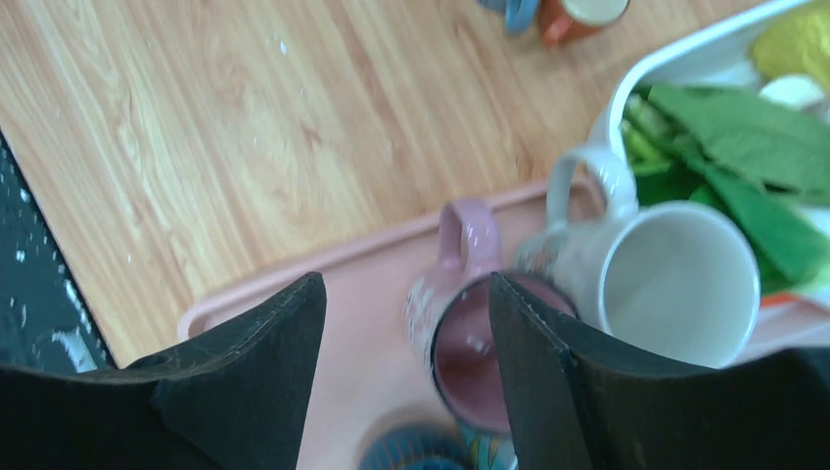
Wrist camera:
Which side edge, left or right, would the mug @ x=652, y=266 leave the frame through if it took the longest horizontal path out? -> Left
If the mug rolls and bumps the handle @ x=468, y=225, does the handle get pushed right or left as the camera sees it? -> Left
